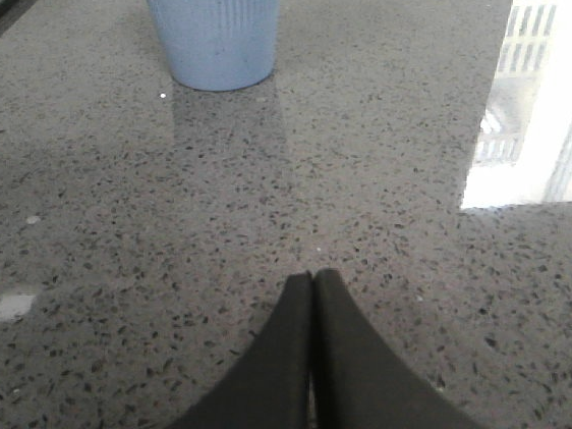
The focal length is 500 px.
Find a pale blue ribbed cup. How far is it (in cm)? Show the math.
Position in the image: (208, 6)
Edges: (153, 15), (278, 15)
Span in the image = 278 - 153 = 125 px
Real span ≈ 6.1 cm
Depth = focal length * real span / span in the image = 500 * 6.1 / 125 = 24.4 cm
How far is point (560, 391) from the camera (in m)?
0.134
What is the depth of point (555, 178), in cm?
20.7
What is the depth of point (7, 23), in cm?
33.2
